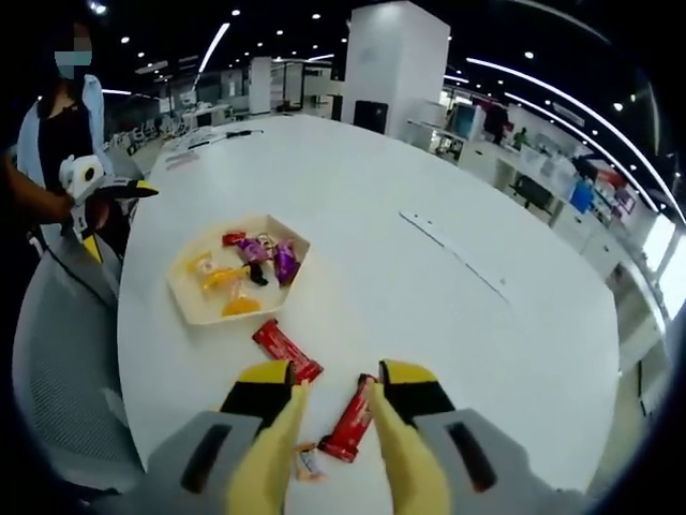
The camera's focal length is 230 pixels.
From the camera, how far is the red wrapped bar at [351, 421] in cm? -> 17.3
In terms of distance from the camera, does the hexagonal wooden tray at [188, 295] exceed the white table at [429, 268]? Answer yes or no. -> No.
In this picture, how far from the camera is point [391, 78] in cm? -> 201.4
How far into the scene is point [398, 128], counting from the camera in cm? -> 246.5
